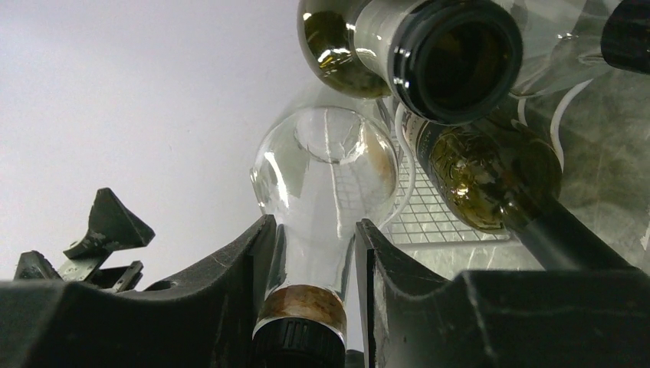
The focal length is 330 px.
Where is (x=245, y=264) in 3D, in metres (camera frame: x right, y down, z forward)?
(-0.023, 0.022, 0.091)

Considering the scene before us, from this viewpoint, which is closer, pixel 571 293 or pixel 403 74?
pixel 571 293

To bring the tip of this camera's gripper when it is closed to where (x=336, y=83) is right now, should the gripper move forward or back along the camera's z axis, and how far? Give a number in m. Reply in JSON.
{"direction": "forward", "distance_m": 0.023}

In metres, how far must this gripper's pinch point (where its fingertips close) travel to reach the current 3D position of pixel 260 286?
0.050

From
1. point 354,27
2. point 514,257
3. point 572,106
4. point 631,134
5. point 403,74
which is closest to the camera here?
point 403,74

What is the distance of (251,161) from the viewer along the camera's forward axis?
68.1cm

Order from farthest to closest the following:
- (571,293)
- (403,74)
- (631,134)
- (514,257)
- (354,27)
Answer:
(514,257) → (631,134) → (354,27) → (403,74) → (571,293)

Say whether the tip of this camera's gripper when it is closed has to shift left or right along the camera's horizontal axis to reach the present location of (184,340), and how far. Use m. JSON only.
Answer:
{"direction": "left", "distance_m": 0.019}

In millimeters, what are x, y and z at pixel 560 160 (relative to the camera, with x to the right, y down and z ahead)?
(147, -14, 210)

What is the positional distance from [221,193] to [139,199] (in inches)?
6.60

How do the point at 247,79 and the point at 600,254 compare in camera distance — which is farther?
the point at 247,79

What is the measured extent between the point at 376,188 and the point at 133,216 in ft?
0.919

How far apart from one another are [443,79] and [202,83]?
648 millimetres

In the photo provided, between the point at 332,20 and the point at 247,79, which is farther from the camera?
the point at 247,79

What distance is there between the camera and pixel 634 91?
17.5 cm

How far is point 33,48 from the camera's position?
607mm

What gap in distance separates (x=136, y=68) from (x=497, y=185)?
26.49 inches

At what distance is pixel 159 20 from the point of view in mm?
611

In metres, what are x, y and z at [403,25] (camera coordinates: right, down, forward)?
(0.017, -0.036, 0.077)

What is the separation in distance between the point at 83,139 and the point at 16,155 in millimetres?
136

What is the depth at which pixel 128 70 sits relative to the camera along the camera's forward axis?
2.057ft

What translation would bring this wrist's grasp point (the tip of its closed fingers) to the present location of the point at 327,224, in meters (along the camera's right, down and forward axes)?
(0.004, 0.002, 0.012)

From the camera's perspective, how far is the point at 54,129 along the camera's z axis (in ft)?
2.111

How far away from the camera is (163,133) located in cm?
65.8

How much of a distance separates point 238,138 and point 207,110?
3.14 inches

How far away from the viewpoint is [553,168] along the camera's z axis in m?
0.196

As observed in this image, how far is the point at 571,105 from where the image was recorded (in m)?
0.217
